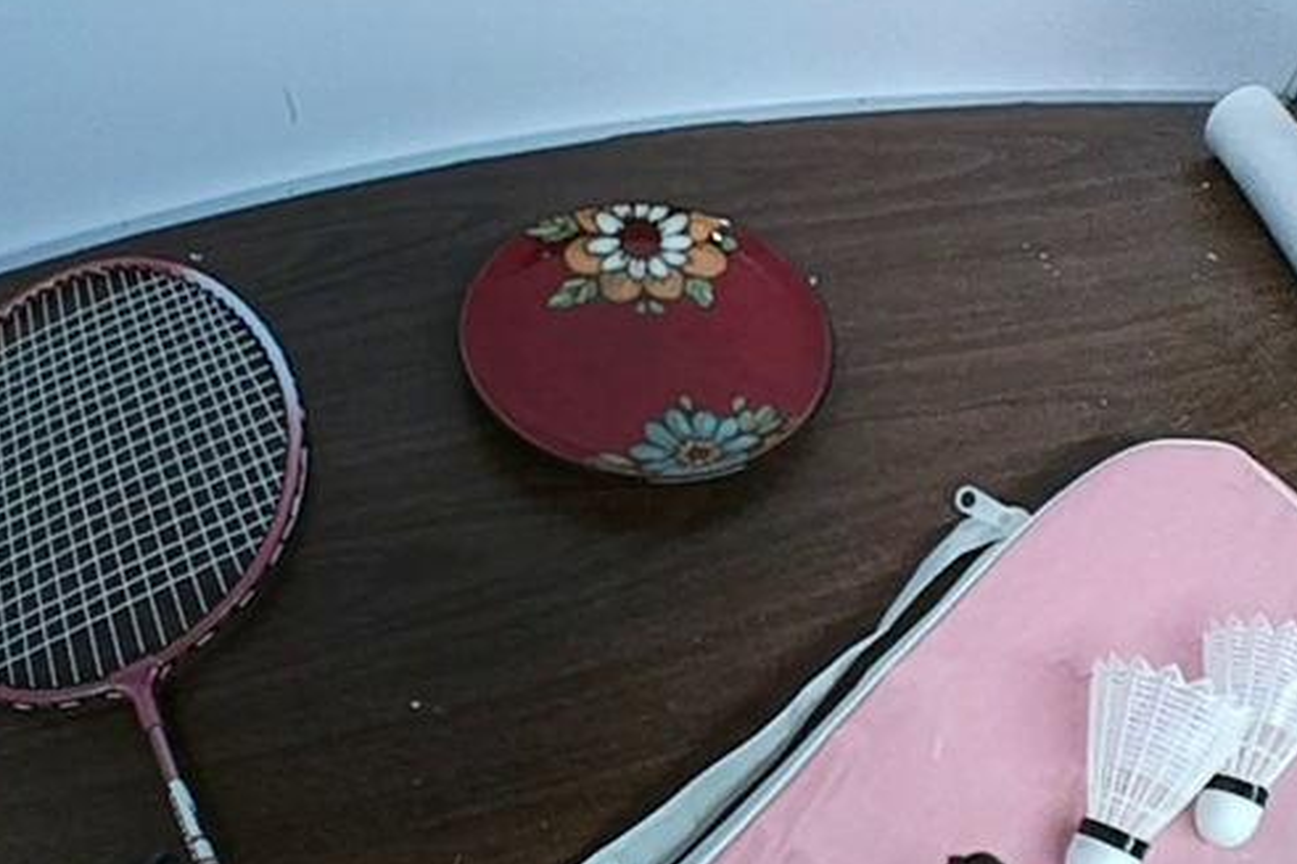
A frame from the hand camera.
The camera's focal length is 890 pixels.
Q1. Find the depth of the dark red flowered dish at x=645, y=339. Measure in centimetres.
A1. Approximately 37.9 centimetres.

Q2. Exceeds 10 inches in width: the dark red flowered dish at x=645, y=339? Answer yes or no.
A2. No

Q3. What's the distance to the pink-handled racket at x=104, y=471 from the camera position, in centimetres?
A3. 34.6 centimetres from the camera.

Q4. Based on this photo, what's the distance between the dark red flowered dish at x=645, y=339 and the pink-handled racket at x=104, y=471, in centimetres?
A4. roughly 24.0 centimetres

